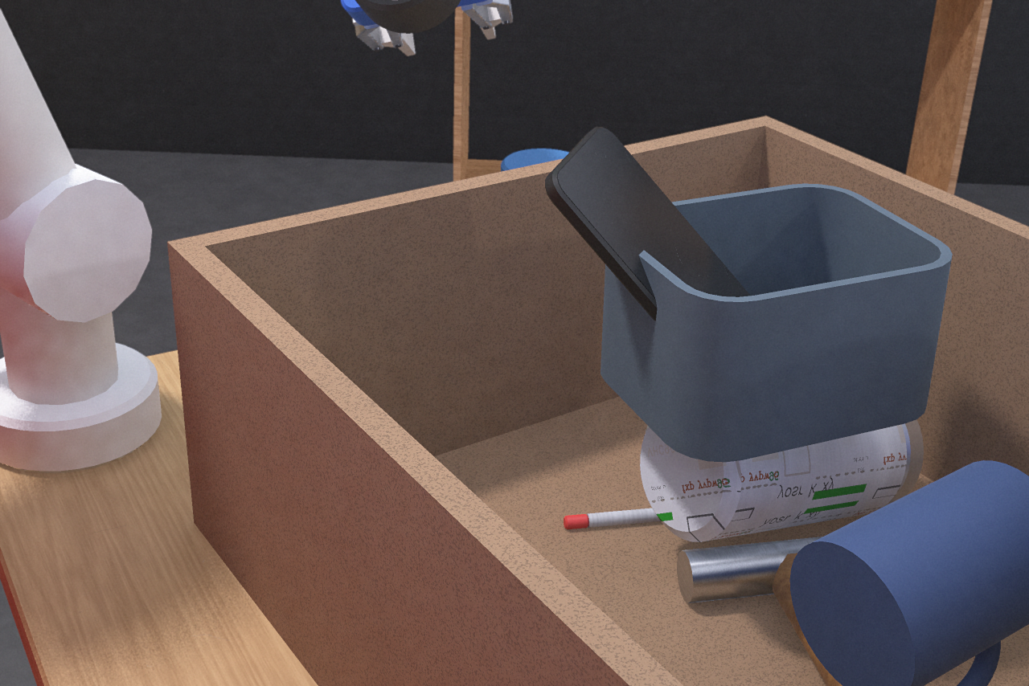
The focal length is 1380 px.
nearest pick (the bin seen at (785, 340), the spot at pixel (467, 550)): The spot at pixel (467, 550).
viewer distance to the spot at pixel (298, 383): 57.8 cm.
nearer item, the spot at pixel (653, 357) vs the spot at pixel (514, 324): The spot at pixel (653, 357).
the spot at pixel (973, 257) depth (from camera): 75.1 cm.
estimated 3D distance, the bin seen at (785, 340) to the spot at pixel (805, 523): 15.2 cm.
camera depth of the spot at pixel (235, 220): 329.6 cm.
the spot at pixel (805, 523) depth value: 73.3 cm.
3D dist the spot at pixel (467, 550) to the spot at pixel (653, 357): 20.0 cm.
